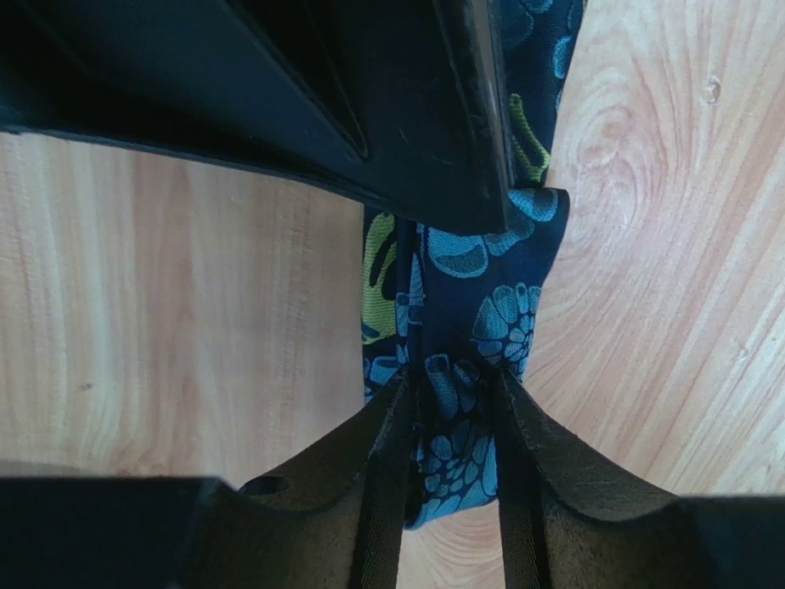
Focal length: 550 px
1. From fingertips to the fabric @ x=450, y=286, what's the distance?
Looks like 3.2 centimeters.
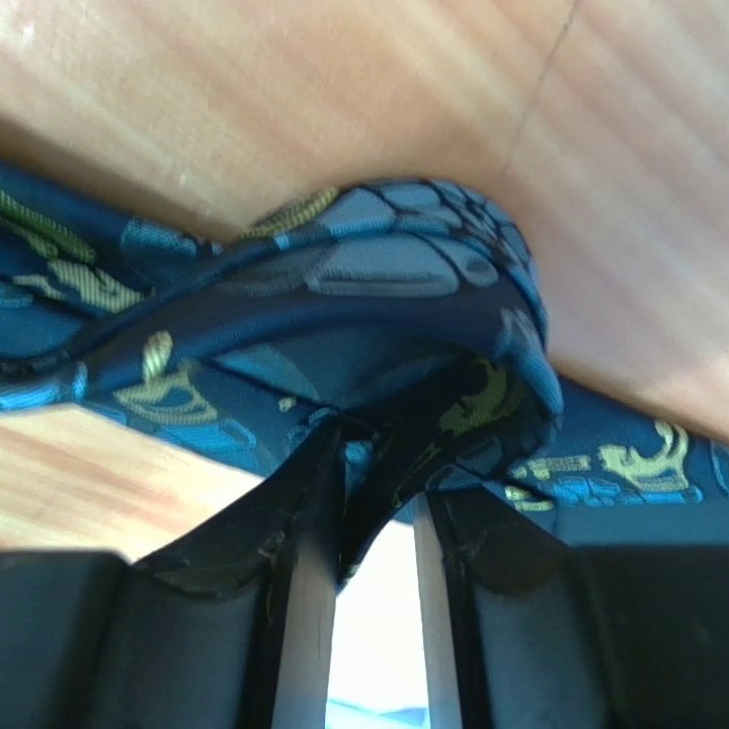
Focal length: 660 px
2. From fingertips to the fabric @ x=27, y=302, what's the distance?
Looks like 7.6 centimeters.
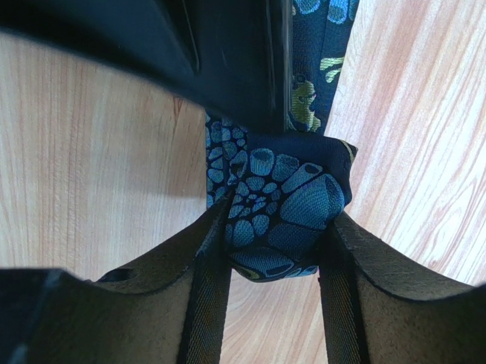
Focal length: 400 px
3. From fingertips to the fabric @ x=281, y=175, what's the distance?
Looks like 3.2 centimeters.
